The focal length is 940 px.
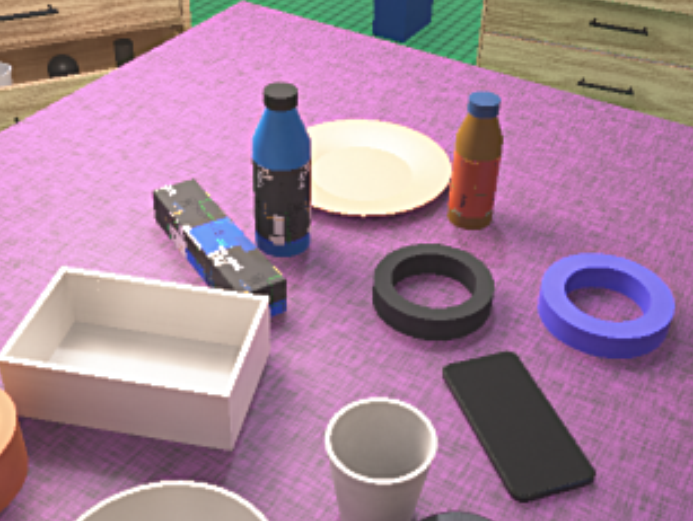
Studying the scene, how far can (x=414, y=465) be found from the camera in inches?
25.42

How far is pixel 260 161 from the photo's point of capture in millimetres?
828

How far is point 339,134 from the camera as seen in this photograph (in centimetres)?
104.8

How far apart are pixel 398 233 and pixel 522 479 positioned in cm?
31.8

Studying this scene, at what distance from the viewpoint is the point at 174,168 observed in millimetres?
1004

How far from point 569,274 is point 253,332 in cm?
30.1

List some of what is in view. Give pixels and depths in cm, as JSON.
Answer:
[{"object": "bottle", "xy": [283, 174], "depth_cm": 82.9}, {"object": "plate", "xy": [373, 168], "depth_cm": 100.7}]

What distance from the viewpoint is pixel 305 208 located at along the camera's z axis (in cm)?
86.6

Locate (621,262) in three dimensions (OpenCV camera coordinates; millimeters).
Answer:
(253, 2, 853)

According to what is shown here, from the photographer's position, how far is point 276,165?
2.701ft

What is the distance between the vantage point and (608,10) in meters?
2.28

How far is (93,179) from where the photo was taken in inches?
38.67

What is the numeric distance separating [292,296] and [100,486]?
0.25 meters

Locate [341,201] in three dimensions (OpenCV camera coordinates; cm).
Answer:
(-0.4, -5.9, 94.3)
